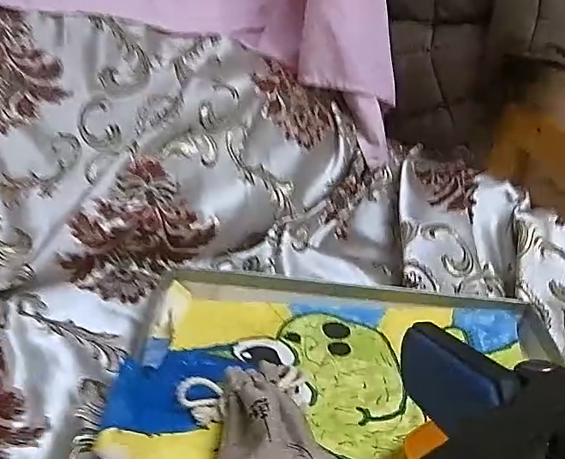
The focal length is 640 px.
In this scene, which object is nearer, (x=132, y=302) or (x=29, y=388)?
(x=29, y=388)

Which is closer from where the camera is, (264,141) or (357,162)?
(264,141)

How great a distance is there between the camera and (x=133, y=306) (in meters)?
0.560

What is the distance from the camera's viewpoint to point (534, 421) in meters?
0.085

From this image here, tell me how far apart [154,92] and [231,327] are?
0.297 meters

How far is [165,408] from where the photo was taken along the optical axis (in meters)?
0.438

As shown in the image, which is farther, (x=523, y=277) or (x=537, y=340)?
(x=523, y=277)

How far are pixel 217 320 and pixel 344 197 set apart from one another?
0.921 ft

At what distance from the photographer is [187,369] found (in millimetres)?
490

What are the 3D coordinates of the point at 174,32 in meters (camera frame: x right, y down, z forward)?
(-0.135, -0.251, 0.780)

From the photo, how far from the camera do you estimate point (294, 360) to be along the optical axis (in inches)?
20.79

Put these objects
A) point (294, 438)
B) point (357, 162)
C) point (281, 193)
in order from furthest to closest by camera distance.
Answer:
point (357, 162)
point (281, 193)
point (294, 438)

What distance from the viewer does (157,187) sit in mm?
617

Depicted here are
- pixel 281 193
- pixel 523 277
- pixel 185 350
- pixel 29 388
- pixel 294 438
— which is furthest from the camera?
pixel 281 193

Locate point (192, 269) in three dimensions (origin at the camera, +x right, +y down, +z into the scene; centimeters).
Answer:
(-8.0, 3.6, 57.0)

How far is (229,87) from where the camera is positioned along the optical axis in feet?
2.359

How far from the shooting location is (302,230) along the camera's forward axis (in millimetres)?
708

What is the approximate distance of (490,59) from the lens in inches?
32.18

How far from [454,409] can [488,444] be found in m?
0.040

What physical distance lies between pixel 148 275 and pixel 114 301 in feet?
0.152

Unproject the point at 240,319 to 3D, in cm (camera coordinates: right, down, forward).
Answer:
(-3.6, 8.0, 56.2)

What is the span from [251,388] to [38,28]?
500 millimetres

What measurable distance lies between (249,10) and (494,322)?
2.116ft
